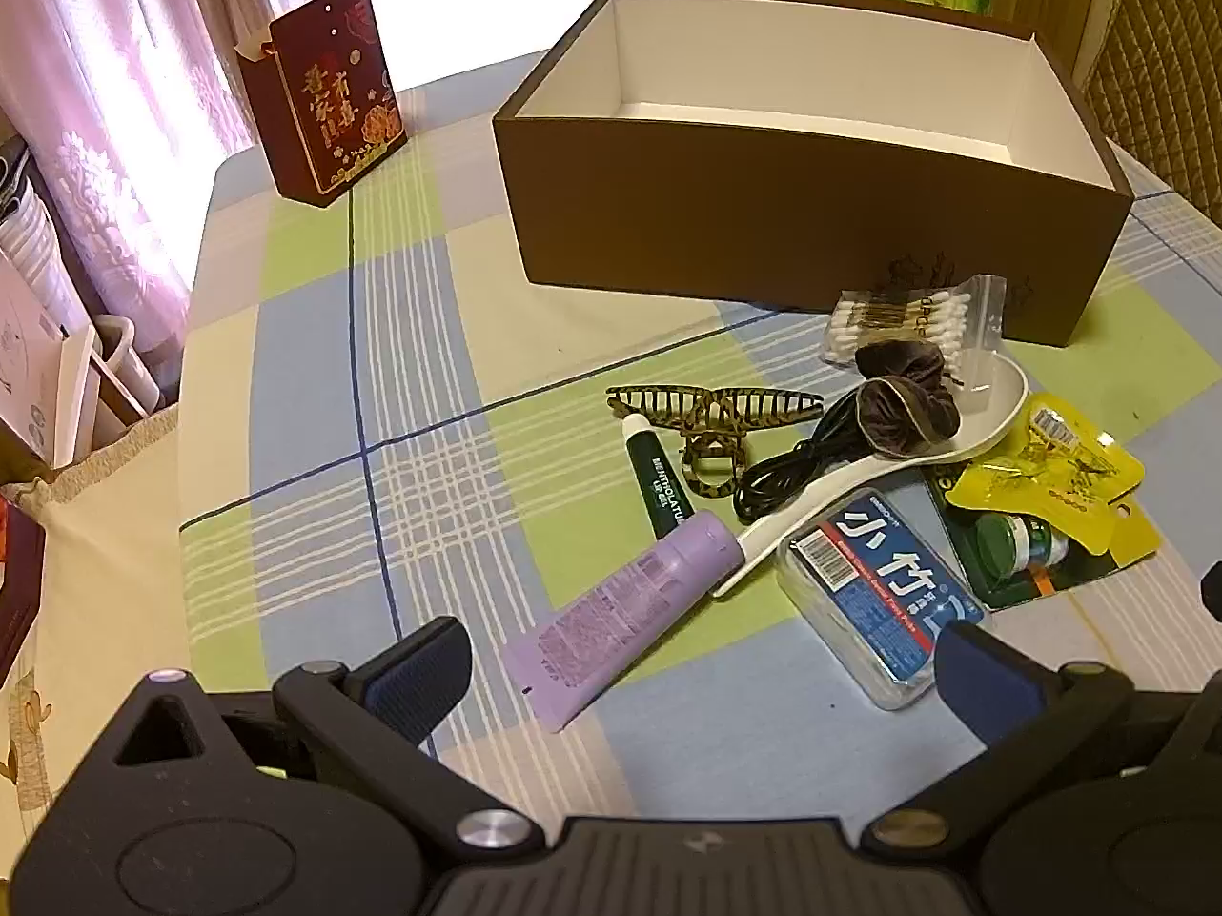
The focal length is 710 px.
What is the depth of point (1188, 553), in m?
0.306
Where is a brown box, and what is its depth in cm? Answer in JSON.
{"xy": [703, 141], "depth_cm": 32.6}
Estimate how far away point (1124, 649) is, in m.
0.279
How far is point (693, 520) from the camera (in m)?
0.294
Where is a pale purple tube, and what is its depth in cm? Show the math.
Location: (565, 661)
Edges: (523, 693), (738, 547)
Span in the image = sqrt((738 - 523)^2 + (693 - 547)^2) = 260 px
True span ≈ 10.9 cm
Distance = focal length * true span / span in the image = 710 * 10.9 / 260 = 29.8 cm
